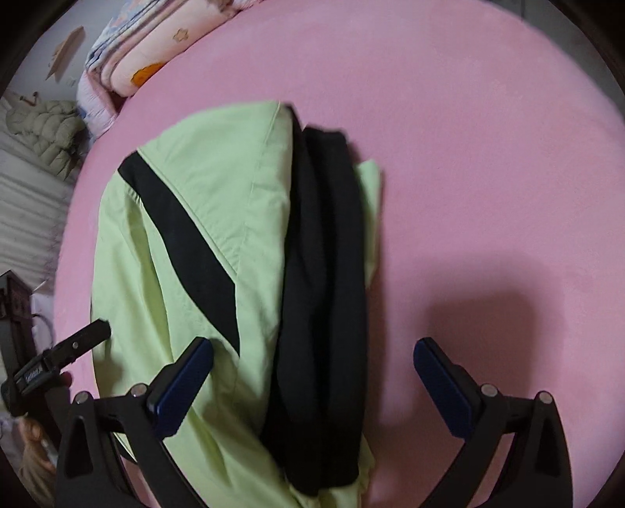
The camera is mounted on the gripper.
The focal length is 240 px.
Question: Depth to the spot at (302, 332), please. I need it in cm. Answer in JSON.
Answer: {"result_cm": 10.5}

Question: What is the distance between the camera and the spot at (445, 220)? I need it in cm. Answer in JSON.
Answer: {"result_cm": 12.2}

Question: Work out how far the spot at (506, 240) is from the camera's viewpoint. I need it in cm. Answer in JSON.
Answer: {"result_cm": 10.4}

Question: What depth would a depth sensor at the camera report for the spot at (169, 309)? I need it in cm. Answer in JSON.
Answer: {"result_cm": 12.4}

